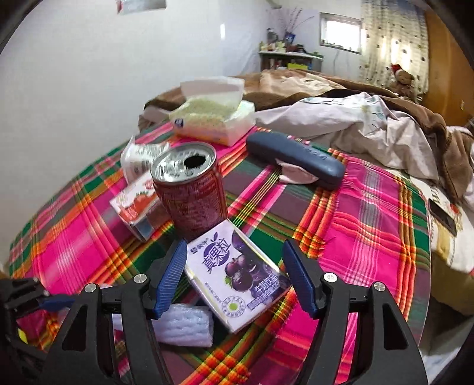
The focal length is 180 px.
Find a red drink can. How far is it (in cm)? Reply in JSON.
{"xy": [186, 177], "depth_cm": 10.7}
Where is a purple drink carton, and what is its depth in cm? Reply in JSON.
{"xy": [239, 282], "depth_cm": 10.4}
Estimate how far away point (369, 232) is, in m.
0.15
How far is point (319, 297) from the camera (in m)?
0.06
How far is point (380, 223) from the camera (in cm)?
15.8
